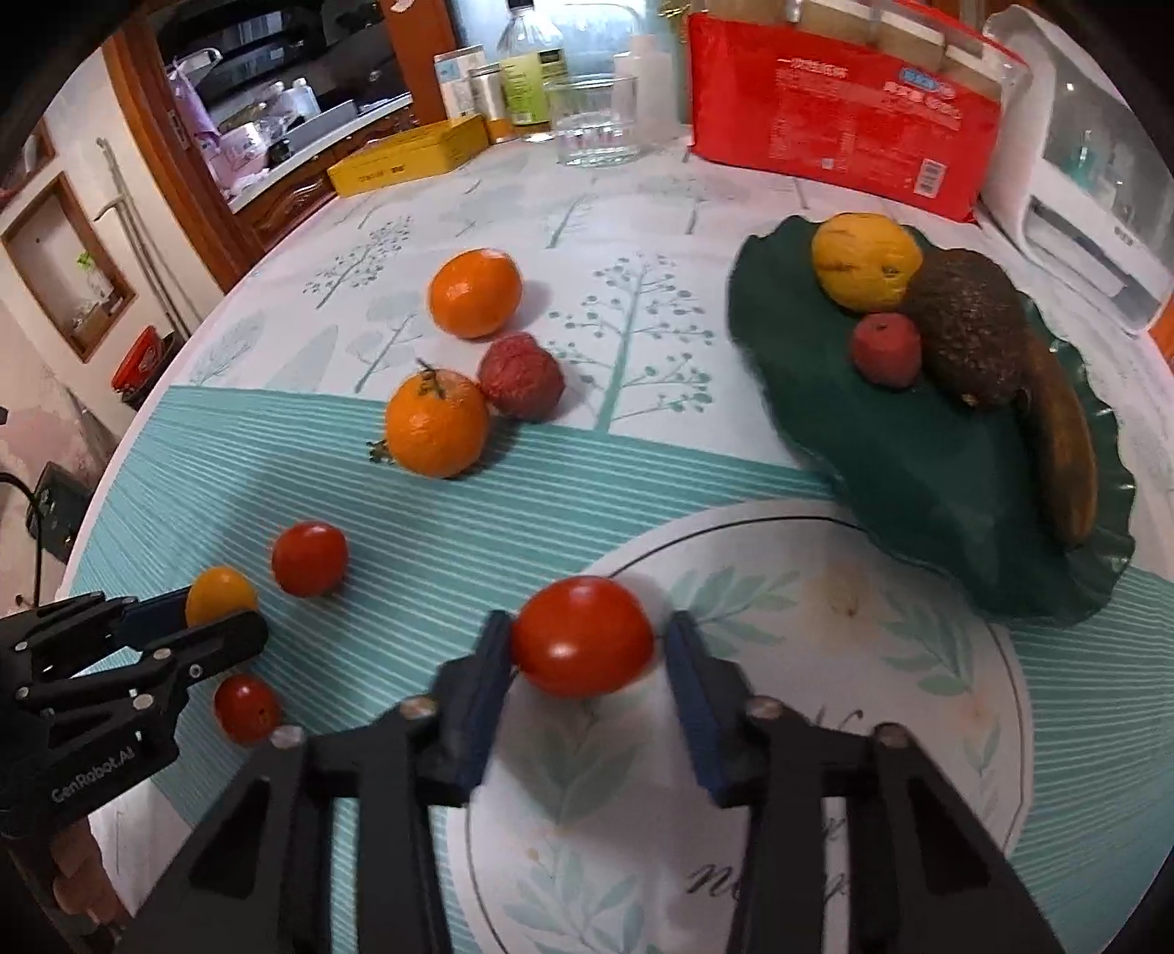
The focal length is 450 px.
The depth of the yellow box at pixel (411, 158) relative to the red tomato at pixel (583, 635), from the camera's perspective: farther.
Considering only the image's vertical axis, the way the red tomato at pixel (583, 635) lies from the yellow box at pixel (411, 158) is down.
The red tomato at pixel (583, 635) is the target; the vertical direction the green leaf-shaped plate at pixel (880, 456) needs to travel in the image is down.
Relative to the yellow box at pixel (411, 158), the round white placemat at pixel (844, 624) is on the right in the image.
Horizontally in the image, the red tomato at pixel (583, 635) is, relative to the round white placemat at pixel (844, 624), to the left.
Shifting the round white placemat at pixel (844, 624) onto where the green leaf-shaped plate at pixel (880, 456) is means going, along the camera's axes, 0.03 metres right, 0.06 metres up and 0.02 metres forward.
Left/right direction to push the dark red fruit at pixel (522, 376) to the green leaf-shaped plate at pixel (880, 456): right.
